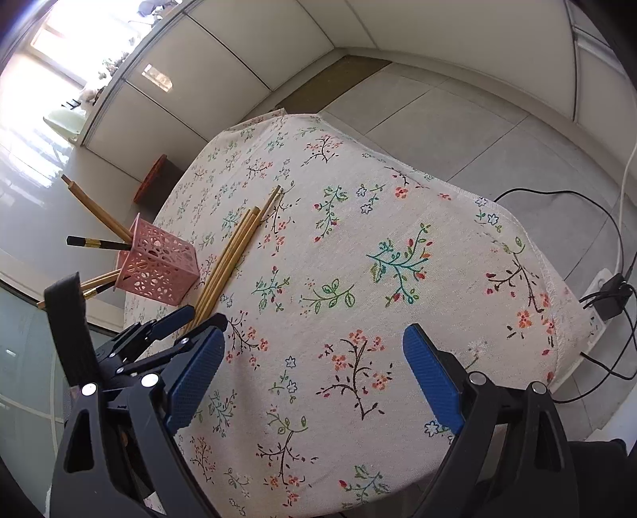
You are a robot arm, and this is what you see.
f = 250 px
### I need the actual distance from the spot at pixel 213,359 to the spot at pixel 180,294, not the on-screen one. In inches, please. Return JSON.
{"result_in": 9.4}

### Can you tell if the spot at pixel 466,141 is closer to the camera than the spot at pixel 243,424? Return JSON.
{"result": false}

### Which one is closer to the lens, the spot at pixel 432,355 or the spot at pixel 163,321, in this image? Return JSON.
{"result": "spot at pixel 432,355"}

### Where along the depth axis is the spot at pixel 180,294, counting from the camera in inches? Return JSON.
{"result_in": 11.7}

